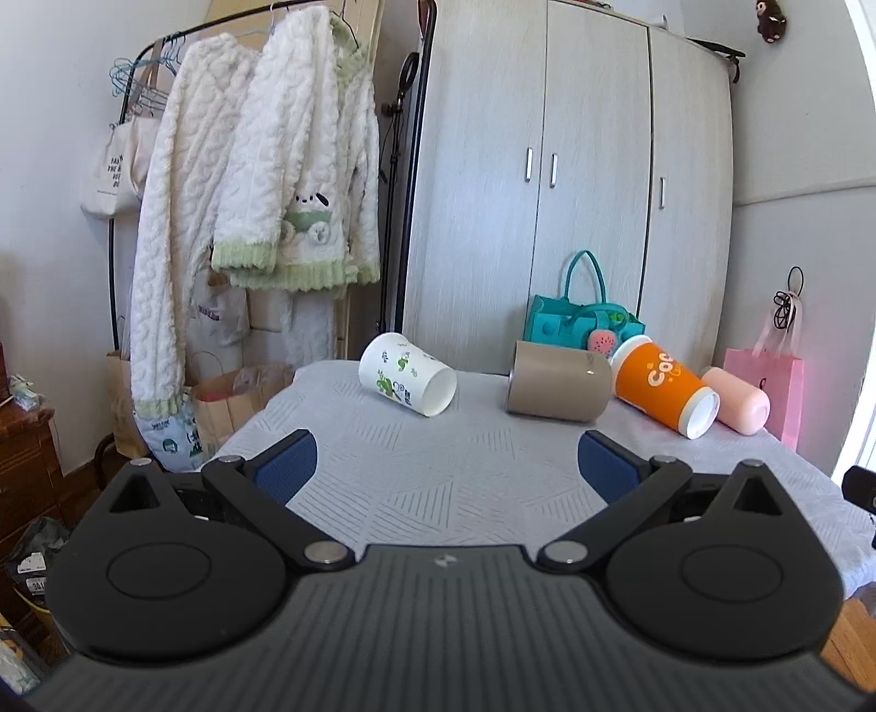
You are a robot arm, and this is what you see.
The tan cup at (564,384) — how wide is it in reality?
7.2 centimeters
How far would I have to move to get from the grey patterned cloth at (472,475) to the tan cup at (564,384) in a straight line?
14.9 centimeters
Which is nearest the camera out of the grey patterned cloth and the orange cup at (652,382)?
The grey patterned cloth
